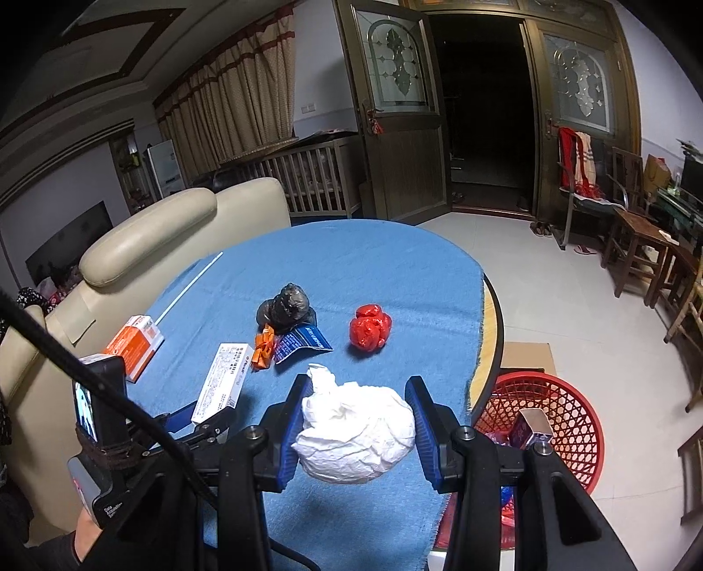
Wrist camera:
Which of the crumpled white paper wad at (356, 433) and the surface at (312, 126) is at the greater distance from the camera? the surface at (312, 126)
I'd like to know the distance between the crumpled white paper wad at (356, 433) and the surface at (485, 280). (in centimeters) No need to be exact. 47 cm
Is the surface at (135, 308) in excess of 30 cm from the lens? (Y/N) Y
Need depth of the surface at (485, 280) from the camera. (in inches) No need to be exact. 19 in
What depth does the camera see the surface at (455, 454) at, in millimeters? 68 mm
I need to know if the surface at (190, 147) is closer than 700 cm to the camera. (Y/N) Y
